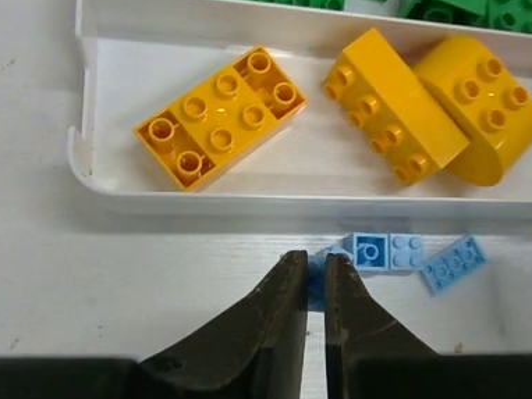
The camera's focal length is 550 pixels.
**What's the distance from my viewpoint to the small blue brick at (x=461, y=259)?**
9.9 inches

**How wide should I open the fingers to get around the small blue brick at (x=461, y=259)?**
0.6 inches

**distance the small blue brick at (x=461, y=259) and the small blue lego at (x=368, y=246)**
1.9 inches

